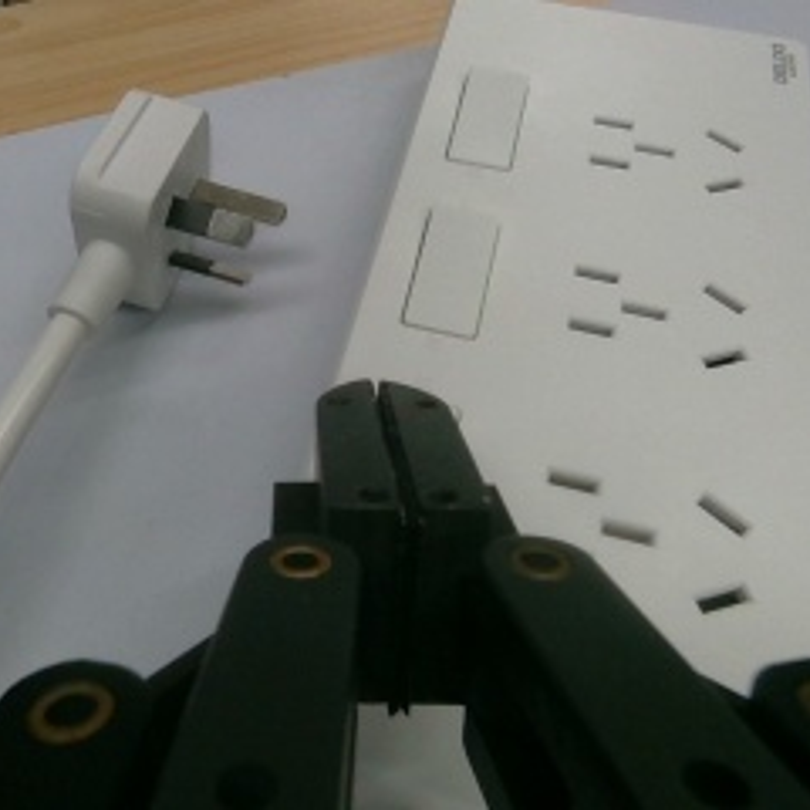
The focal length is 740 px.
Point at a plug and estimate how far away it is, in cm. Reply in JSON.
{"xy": [150, 204], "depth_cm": 13.9}
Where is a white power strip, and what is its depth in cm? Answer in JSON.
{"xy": [595, 298], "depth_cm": 13.6}
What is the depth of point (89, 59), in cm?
24.6
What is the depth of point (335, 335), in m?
0.163
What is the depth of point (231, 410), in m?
0.154
